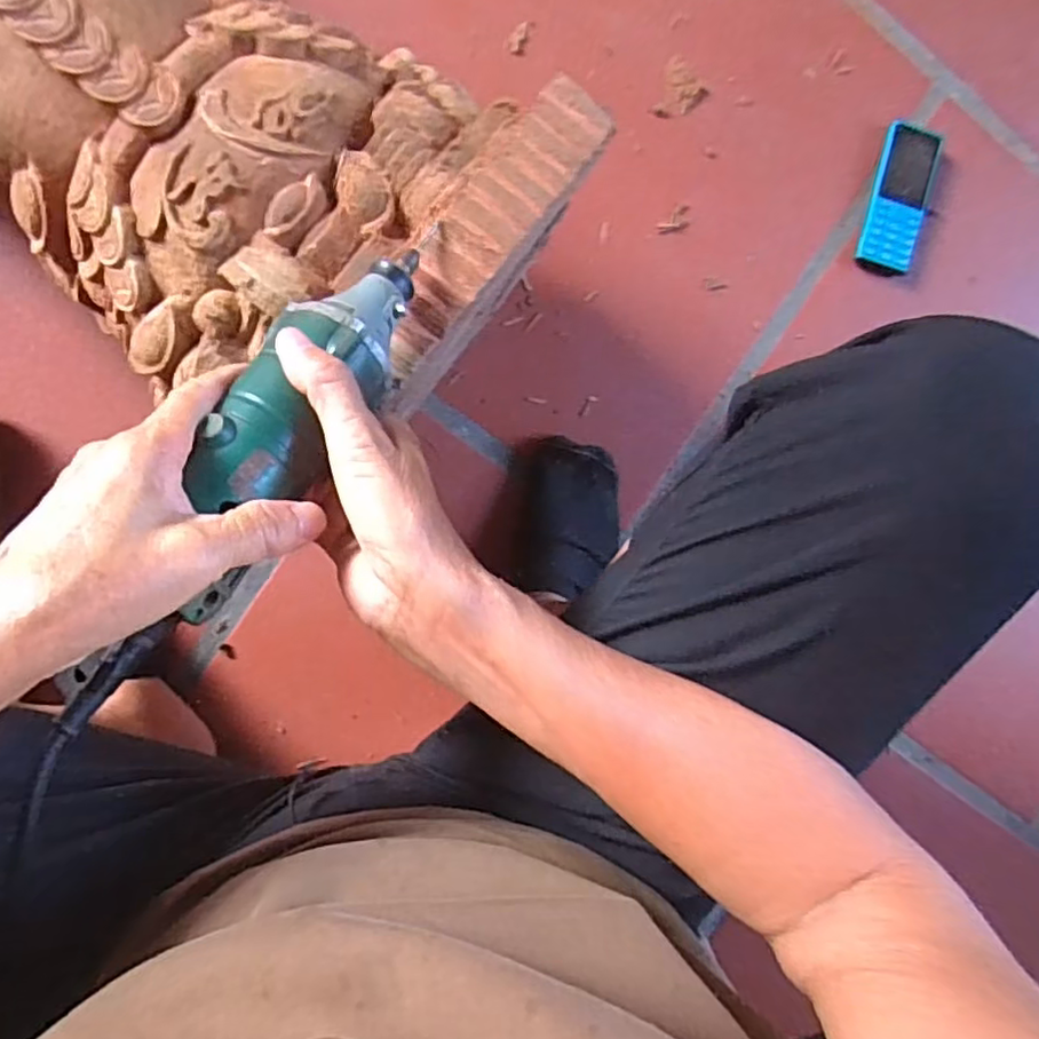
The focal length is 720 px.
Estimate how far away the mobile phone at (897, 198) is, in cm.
65.7
